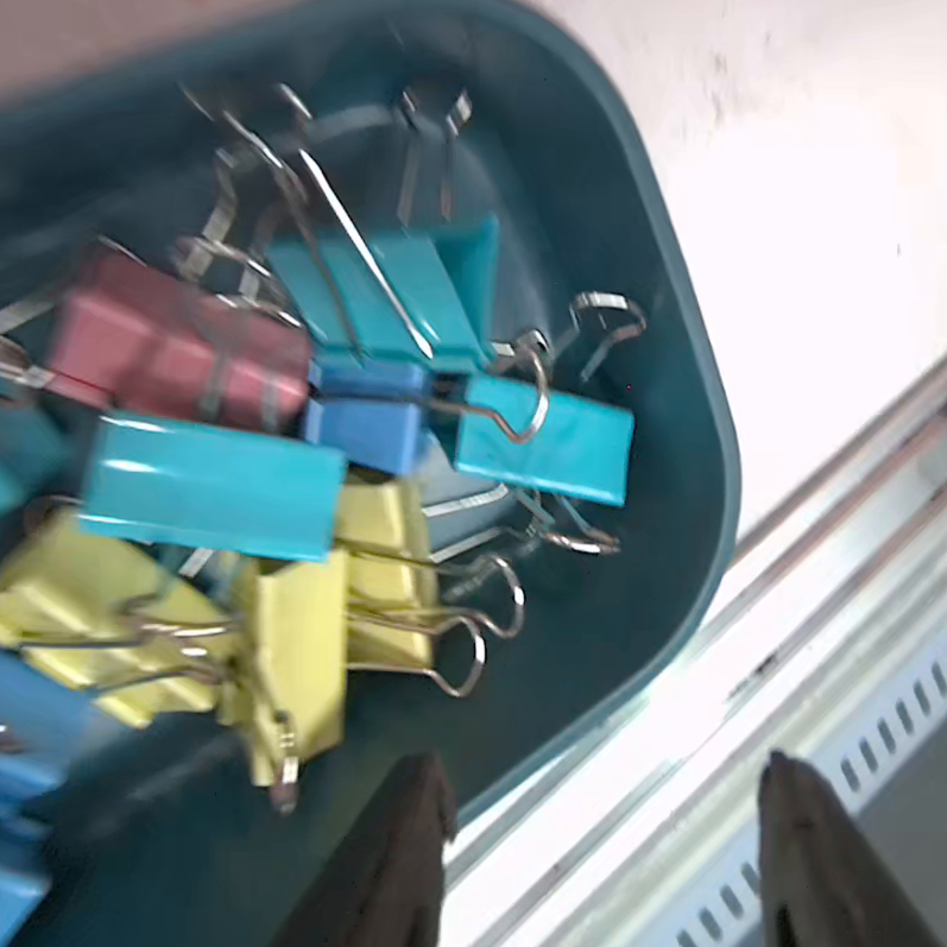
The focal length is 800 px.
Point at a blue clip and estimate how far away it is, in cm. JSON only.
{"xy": [184, 483], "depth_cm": 17.1}
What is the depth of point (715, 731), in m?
0.29
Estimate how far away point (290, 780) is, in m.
0.20
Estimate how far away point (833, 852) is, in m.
0.08
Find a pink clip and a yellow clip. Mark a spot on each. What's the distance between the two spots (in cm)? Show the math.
Pink clip: at (161, 349), depth: about 18.2 cm
Yellow clip: at (58, 597), depth: about 17.4 cm
Gap across the image: about 5.4 cm
Depth gap = 18.2 - 17.4 = 0.8 cm
Total distance = sqrt(gap across the image^2 + depth gap^2) = sqrt(5.4^2 + 0.8^2) = 5.5 cm
